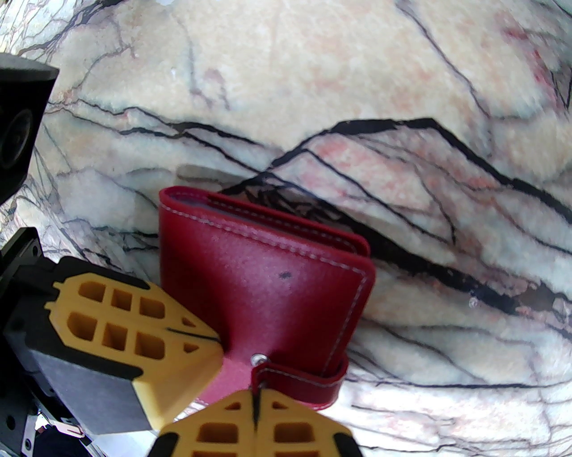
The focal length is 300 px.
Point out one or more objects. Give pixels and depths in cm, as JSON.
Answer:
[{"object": "cards", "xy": [201, 202], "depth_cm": 10.1}, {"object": "holder", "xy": [268, 277], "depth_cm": 8.9}]

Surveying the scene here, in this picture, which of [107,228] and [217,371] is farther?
[107,228]

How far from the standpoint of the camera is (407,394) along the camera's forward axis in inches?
3.74

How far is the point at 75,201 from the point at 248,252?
0.127 meters

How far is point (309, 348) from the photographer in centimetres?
9.0

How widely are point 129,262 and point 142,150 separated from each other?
0.059 meters

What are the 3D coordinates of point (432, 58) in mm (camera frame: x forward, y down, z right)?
(61, -48, 48)

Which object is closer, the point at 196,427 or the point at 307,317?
the point at 196,427

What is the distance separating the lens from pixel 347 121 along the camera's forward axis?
7.9cm

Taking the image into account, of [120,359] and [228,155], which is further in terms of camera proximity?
[228,155]

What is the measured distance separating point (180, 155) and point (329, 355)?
8.8 cm

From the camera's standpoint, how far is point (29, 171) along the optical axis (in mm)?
183

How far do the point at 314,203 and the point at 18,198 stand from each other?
0.275 meters

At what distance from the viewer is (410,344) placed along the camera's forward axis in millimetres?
89

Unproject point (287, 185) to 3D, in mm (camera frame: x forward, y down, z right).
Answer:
(93, -14, 9)

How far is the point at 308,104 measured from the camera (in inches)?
3.24

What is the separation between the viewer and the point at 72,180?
15.0 cm

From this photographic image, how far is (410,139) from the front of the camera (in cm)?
7.2
